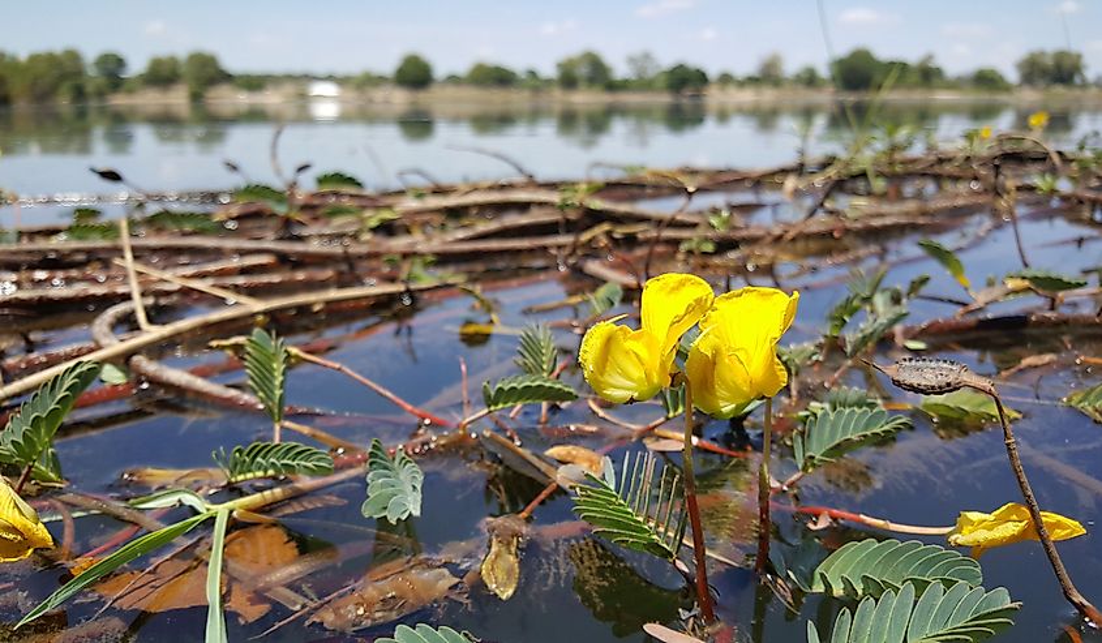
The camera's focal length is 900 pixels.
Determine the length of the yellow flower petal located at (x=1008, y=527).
0.032 m
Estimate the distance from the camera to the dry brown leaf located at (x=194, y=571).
0.248 m
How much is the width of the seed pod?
0.008 m
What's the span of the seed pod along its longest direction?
0.021 m
